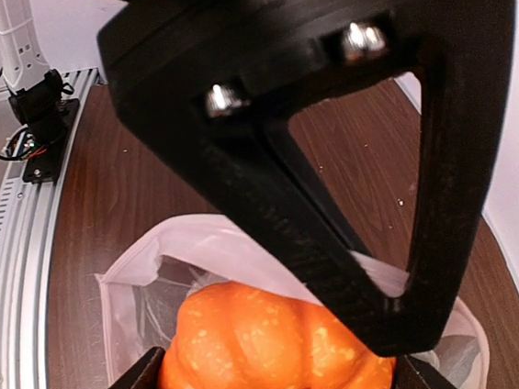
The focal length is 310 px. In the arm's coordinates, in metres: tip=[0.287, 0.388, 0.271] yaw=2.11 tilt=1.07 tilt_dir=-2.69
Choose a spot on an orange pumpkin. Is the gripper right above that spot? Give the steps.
Orange pumpkin: at (253, 352)
Spot straight below the gripper: (278, 362)
Error right in the picture: about -0.010 m
Error up in the picture: about -0.001 m
Picture right, in the arm's axes = (cos(yaw), sin(yaw)) = (cos(2.11), sin(2.11)) = (-0.513, 0.858)
Picture up, in the arm's axes = (-sin(yaw), cos(yaw)) = (-0.858, -0.513)
Move = error right * picture right + error up * picture up = -0.010 * (-0.513, 0.858) + (-0.001) * (-0.858, -0.513) = (0.006, -0.008) m
Goal = tip + move = (0.287, 0.388) + (0.006, -0.008) = (0.293, 0.380) m
Distance to move = sqrt(0.006^2 + (-0.008)^2) = 0.010 m
Lined up (within 0.02 m)? 0.010 < 0.02, so yes
